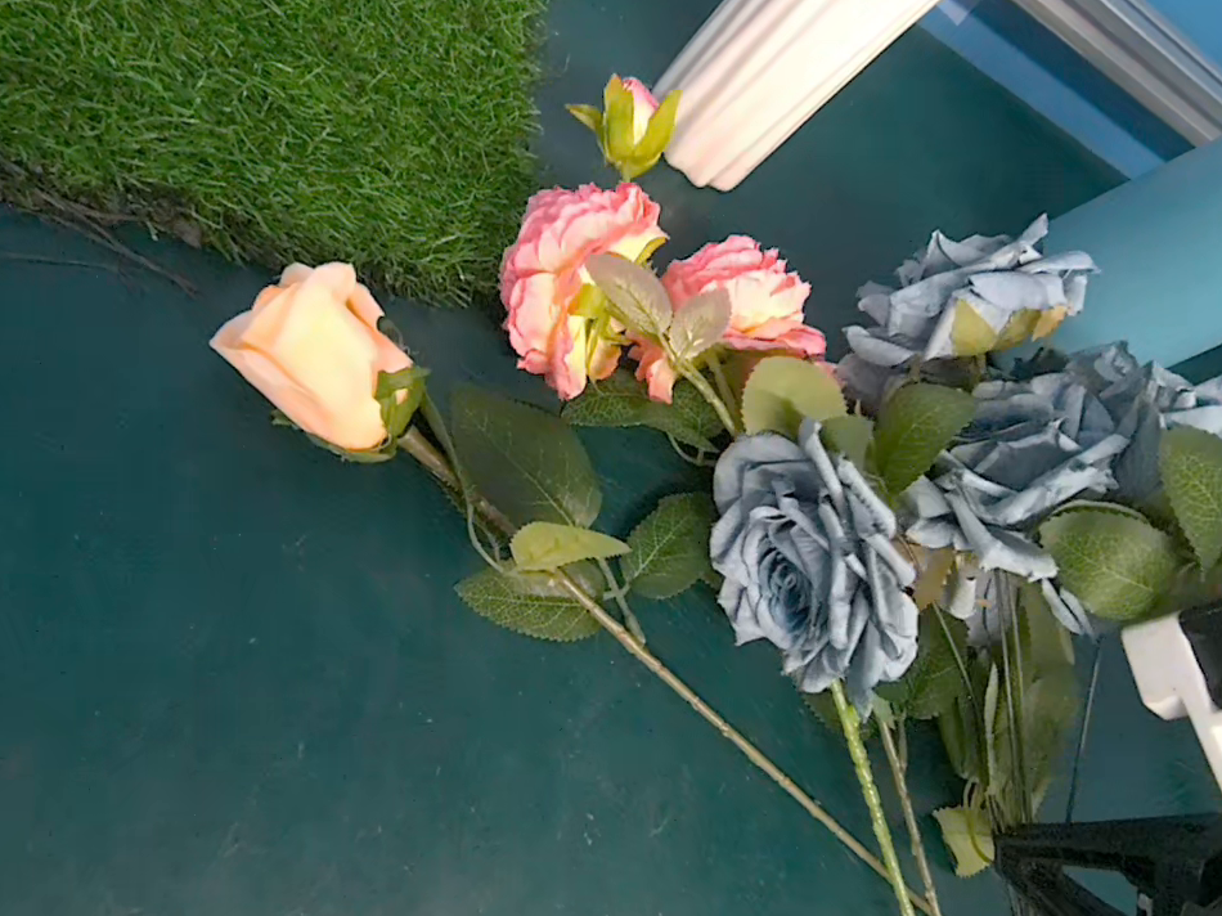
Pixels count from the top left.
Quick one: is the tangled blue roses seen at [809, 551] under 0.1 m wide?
Yes.

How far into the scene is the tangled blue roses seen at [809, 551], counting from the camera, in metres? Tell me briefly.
Looks like 0.285 m.

